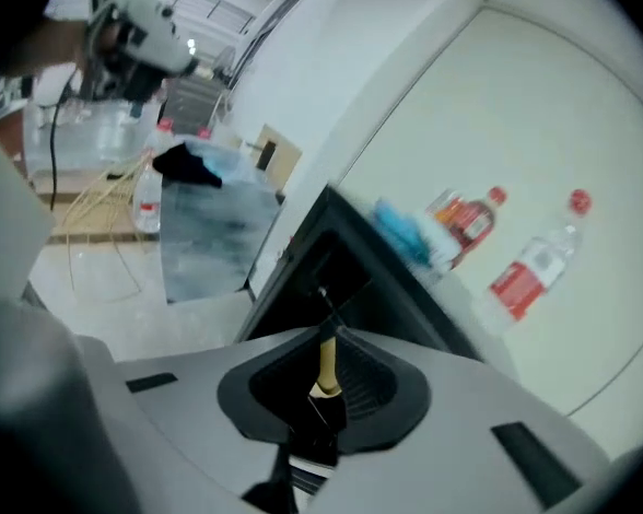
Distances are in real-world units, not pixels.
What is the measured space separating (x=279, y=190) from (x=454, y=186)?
0.763 m

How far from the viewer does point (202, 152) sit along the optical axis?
2.257ft

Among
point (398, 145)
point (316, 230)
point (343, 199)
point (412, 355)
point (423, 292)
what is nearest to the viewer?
point (412, 355)

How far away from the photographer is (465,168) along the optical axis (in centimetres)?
47.7

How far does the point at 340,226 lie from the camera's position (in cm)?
15.5

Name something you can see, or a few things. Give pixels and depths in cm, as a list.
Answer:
- blue container (400, 231): 18.2 cm

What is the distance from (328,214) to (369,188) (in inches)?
27.62

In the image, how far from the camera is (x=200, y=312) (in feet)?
2.884

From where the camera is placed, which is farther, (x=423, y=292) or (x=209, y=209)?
(x=209, y=209)

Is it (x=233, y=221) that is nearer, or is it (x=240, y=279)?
(x=233, y=221)

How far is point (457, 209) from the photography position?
0.224m

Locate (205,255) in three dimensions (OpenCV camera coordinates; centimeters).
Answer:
(-56.7, -0.5, 71.7)

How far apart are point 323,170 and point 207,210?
1.769 ft

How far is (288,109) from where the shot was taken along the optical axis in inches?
30.19

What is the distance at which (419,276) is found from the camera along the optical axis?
11.0 cm

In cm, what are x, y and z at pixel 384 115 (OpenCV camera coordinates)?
(30.1, -69.6, 62.1)

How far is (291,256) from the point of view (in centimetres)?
21.8

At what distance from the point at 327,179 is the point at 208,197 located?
21.84 inches
